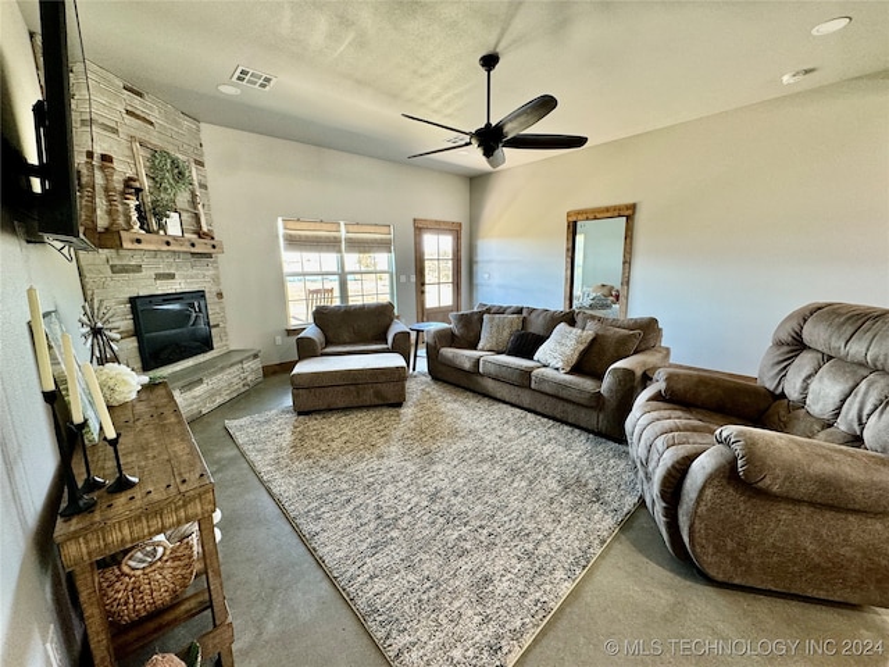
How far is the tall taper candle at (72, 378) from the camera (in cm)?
94.5
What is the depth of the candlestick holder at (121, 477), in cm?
105.3
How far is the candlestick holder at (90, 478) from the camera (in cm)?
106.2
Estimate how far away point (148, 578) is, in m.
1.153
